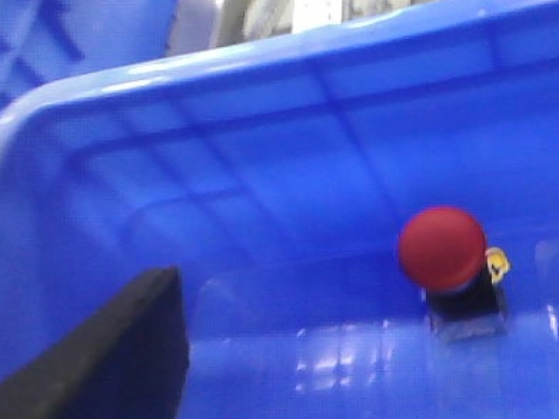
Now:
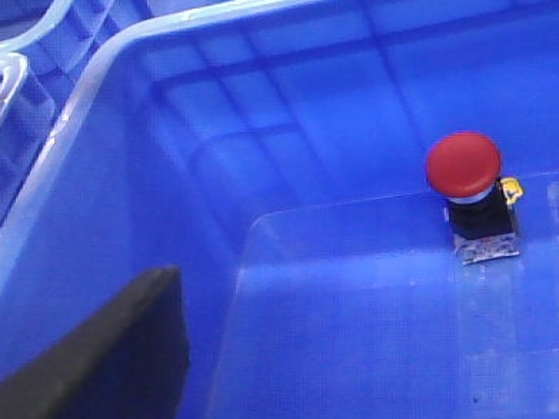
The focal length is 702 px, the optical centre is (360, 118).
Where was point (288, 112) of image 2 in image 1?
[233, 177]
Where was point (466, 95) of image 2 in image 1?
[442, 157]
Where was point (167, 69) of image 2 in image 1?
[83, 138]
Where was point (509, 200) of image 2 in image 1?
[495, 278]
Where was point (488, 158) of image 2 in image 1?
[470, 243]
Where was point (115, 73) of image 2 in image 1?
[16, 155]
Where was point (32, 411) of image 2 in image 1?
on the gripper
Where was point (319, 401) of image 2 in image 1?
out of view
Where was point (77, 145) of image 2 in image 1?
out of view
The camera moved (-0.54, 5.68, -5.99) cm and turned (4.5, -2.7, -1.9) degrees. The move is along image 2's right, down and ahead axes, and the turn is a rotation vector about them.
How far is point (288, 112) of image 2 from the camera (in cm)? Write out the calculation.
In image 1: (233, 177)
Lens distortion: small
Without the rotation = (233, 177) rotated by (-4.5, 2.7, 1.9) degrees = (263, 229)
Disparity in y = 229 - 112 = 117 px
Pixels from centre = 229 - 118 = 111 px
Depth = (focal length · move down - pixels from centre · move ahead) / disparity = (702 · 5.68 - 111 · (-5.99)) / 117 = (3987.36 - (-664.89)) / 117 = 4652.25 / 117 = 39.8 cm
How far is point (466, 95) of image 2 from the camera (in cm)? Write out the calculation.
In image 1: (442, 157)
Lens distortion: small
Without the rotation = (442, 157) rotated by (-4.5, 2.7, 1.9) degrees = (474, 216)
Disparity in y = 216 - 95 = 121 px
Pixels from centre = 216 - 118 = 98 px
Depth = (focal length · move down - pixels from centre · move ahead) / disparity = (702 · 5.68 - 98 · (-5.99)) / 121 = (3987.36 - (-587.02)) / 121 = 4574.38 / 121 = 37.8 cm
